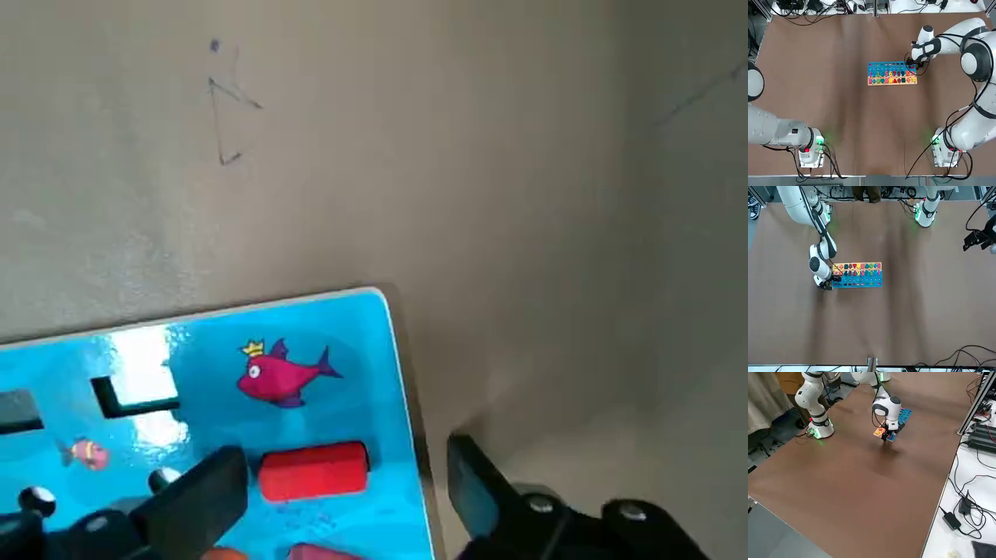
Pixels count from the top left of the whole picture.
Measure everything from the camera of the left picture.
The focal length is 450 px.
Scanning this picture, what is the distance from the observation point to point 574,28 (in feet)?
0.374

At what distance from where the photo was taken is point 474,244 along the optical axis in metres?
0.129

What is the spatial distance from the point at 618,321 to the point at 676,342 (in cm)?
2.0

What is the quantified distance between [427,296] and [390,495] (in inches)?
2.72

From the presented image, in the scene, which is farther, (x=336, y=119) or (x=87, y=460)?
(x=87, y=460)

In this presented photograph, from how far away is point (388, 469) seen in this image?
146mm

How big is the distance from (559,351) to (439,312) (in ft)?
0.127

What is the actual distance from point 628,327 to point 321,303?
0.091m

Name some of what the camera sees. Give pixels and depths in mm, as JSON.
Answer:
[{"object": "blue board", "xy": [270, 334], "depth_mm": 134}, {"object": "painted pink fish", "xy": [280, 371], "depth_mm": 137}]

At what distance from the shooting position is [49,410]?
0.143 meters

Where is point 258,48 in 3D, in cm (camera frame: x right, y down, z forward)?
(-3.1, -6.1, 11.7)

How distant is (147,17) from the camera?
11.5cm

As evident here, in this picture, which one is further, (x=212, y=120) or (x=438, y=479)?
(x=438, y=479)

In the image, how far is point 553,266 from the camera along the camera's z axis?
130 mm

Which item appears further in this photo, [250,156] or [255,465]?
[255,465]

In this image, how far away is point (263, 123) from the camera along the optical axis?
12.1 cm

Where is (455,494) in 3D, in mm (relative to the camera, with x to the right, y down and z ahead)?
(24, 64, 135)

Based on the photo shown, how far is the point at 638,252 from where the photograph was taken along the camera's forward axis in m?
0.128
